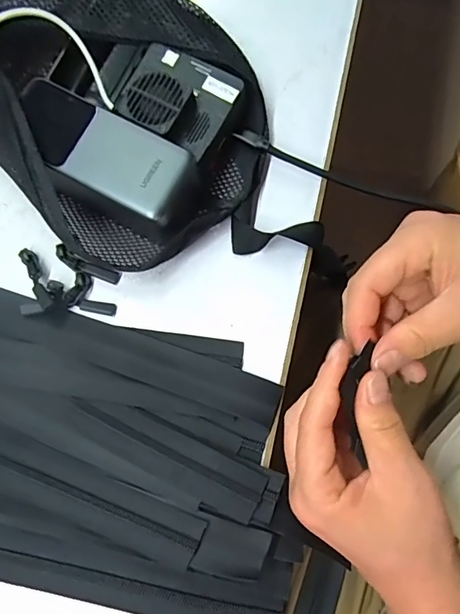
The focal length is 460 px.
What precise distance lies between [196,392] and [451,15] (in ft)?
5.414

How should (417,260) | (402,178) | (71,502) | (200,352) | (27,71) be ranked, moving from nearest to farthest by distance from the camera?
(417,260) < (71,502) < (200,352) < (27,71) < (402,178)

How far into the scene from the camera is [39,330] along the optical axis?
313 millimetres

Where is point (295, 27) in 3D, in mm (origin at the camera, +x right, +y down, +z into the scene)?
(54, -231, 404)

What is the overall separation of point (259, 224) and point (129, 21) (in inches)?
6.74

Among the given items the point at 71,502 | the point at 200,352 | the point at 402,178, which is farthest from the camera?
the point at 402,178

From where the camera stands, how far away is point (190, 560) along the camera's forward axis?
257 millimetres

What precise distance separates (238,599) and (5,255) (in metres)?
0.286

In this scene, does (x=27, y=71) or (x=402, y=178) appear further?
(x=402, y=178)

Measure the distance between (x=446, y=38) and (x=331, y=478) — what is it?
170.0cm

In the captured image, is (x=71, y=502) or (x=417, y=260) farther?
(x=71, y=502)

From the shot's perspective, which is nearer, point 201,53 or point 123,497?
point 123,497

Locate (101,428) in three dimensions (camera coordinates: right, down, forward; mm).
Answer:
(-84, 79, 287)

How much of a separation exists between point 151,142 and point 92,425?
188 mm

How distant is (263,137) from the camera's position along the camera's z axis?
0.347m

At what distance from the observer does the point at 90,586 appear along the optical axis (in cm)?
26.5

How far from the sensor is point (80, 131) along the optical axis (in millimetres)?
309

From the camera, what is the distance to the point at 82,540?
0.883 ft

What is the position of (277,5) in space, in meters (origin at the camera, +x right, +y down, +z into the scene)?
(0.041, -0.257, 0.416)

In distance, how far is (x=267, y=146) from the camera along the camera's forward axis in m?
0.342

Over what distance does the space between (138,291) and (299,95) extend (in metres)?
0.202

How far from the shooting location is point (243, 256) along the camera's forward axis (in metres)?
0.338

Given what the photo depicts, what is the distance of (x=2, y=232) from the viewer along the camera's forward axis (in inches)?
13.58
